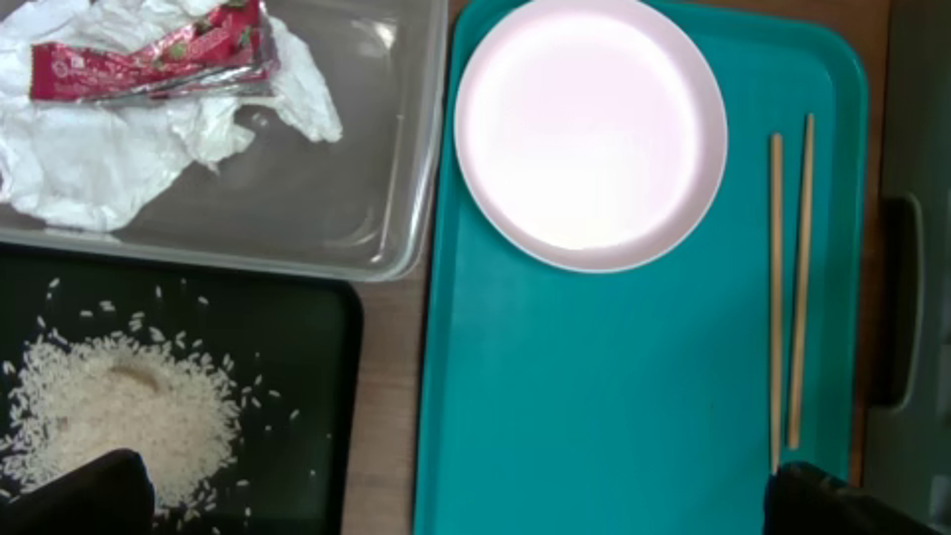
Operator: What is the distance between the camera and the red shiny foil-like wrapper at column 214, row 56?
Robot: 36.2 cm
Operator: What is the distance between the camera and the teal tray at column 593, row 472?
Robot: 43.7 cm
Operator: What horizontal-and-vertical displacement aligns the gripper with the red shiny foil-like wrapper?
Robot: 14.1 cm left, 1.6 cm up
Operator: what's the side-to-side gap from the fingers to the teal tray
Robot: 8.8 cm right
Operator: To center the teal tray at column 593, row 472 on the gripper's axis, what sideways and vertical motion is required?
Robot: 8.8 cm right, 25.0 cm down
